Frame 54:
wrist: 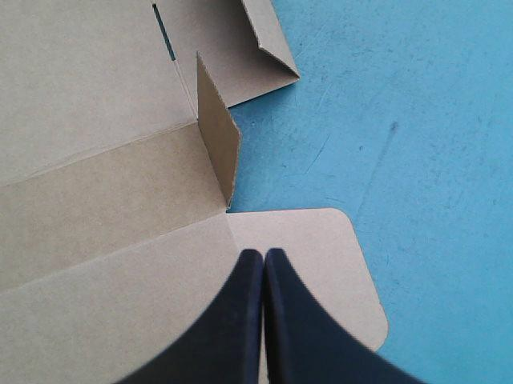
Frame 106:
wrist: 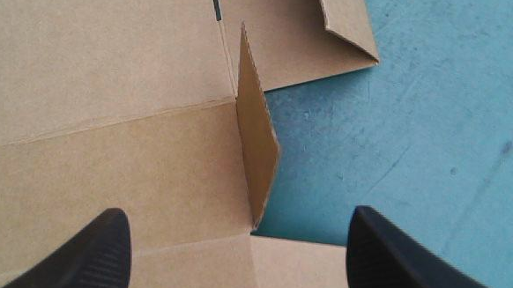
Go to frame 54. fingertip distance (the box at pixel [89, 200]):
28 cm
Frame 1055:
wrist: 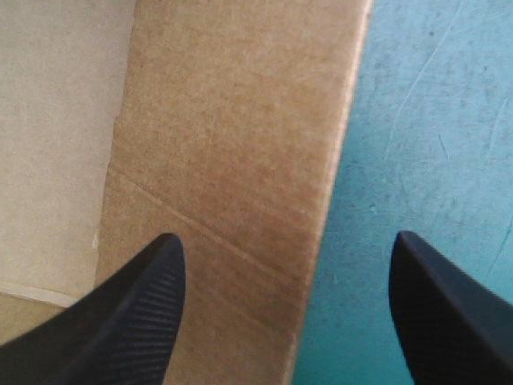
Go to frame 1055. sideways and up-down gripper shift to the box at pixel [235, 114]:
left 1 cm, up 4 cm
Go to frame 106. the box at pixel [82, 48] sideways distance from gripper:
left 12 cm
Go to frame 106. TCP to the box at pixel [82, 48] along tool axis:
24 cm
